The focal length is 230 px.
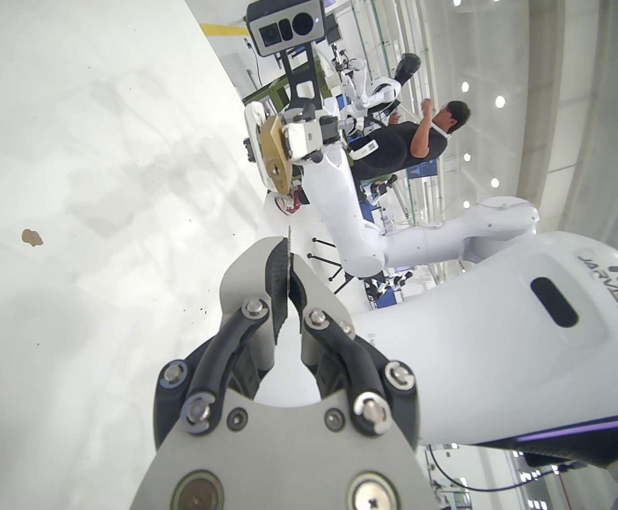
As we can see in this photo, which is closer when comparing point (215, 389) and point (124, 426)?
point (215, 389)

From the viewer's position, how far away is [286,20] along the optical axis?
0.597ft

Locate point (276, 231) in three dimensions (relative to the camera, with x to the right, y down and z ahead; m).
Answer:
(-0.155, -0.248, 2.172)

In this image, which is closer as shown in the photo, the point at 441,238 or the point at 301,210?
the point at 441,238

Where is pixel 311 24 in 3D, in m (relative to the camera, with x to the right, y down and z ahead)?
(0.016, -0.200, 0.186)

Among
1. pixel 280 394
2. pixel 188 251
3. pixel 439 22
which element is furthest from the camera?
pixel 439 22

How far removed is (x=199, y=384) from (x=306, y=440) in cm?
3.3

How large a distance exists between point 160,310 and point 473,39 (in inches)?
232.00

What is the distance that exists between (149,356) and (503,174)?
20.376 ft

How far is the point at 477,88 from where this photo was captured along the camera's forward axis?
3.868m

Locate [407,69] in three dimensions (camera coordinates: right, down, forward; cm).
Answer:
(107.6, -176.5, 206.2)

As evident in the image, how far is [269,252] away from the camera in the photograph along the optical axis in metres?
0.110

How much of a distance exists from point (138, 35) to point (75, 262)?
0.350 m

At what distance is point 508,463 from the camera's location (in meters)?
3.263

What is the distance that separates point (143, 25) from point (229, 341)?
0.494m

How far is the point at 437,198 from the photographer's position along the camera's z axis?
5.101 m

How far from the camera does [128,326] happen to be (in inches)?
8.20

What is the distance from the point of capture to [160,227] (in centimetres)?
27.1

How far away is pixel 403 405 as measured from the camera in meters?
0.064

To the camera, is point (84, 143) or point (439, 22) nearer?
point (84, 143)

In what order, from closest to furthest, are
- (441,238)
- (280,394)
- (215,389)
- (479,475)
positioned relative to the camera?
(215,389) → (280,394) → (441,238) → (479,475)

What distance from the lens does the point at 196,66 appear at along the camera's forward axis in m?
0.425

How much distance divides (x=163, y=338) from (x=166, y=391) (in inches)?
7.94
